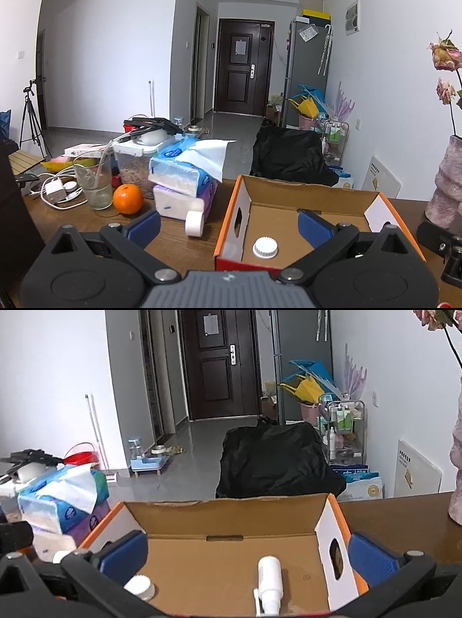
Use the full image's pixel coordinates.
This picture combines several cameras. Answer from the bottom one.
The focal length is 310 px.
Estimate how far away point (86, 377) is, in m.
2.47
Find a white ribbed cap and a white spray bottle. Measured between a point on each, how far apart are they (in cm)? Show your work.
White ribbed cap: at (140, 587), depth: about 35.0 cm
White spray bottle: at (270, 582), depth: about 33.9 cm
Offset across the image: about 16.2 cm
Depth offset = 35.0 - 33.9 = 1.1 cm
Total distance = sqrt(offset across the image^2 + depth offset^2) = sqrt(16.2^2 + 1.1^2) = 16.2 cm
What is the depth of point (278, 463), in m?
1.52
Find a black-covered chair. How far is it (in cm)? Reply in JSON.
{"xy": [273, 460], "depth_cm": 152.0}
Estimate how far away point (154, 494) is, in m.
2.44
